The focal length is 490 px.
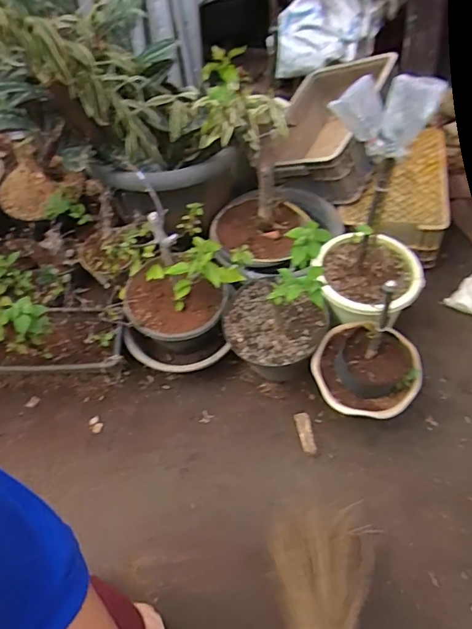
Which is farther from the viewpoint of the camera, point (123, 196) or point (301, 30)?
point (301, 30)

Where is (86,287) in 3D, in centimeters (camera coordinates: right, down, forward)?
(-47.8, -8.8, 157.3)

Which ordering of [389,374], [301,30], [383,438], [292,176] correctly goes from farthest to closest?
[301,30]
[292,176]
[383,438]
[389,374]

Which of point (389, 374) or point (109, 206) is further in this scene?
point (109, 206)

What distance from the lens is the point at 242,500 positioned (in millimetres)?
1243

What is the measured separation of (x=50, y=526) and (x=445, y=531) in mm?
1167

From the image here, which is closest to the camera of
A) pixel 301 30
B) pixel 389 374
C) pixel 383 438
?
pixel 389 374

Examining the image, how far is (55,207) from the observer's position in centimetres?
154.6

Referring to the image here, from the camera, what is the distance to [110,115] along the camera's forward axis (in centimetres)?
125.8

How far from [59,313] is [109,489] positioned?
0.50 m

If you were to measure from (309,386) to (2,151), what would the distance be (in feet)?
5.57

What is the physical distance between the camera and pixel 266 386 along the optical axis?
4.546ft

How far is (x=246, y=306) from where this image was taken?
1.31 meters

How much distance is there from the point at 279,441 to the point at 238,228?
636 millimetres

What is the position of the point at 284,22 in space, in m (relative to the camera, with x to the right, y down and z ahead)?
(0.183, -1.097, 1.840)

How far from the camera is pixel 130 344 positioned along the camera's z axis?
1360mm

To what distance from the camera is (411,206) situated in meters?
1.47

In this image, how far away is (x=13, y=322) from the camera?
112.7cm

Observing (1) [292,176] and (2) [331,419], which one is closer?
(2) [331,419]

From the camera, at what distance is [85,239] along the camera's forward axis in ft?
5.09

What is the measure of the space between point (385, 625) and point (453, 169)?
1.46 m

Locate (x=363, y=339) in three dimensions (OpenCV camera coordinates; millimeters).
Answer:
(301, 59, 1158)

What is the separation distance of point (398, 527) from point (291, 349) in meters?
0.50
